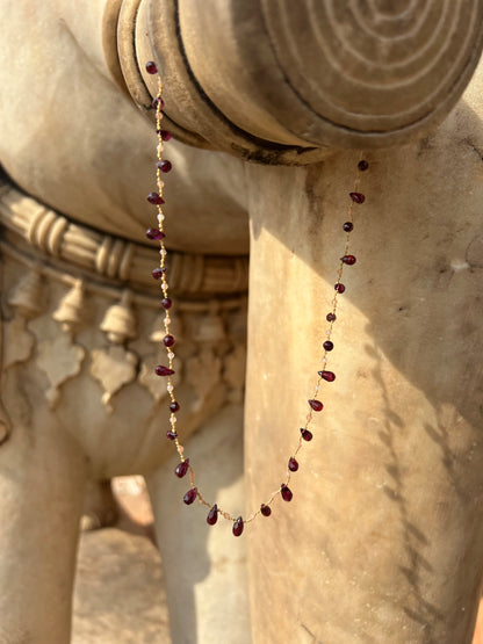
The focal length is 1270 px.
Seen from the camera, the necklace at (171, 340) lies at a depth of 553mm.
